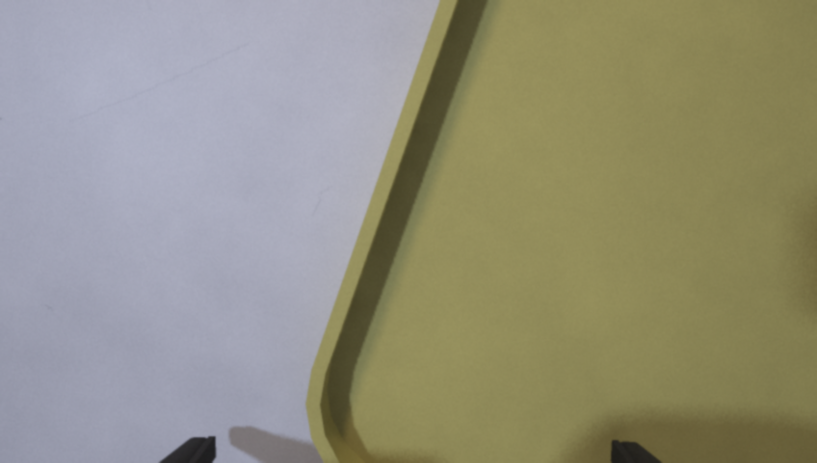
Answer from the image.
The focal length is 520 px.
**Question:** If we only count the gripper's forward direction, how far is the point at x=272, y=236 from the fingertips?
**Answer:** 0.3 in

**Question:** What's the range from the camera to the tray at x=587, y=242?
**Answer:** 5.1 in

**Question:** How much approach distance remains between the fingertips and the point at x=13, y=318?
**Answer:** 0.4 in

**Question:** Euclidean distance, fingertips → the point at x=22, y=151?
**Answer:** 5.0 in

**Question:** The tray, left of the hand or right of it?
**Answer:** right

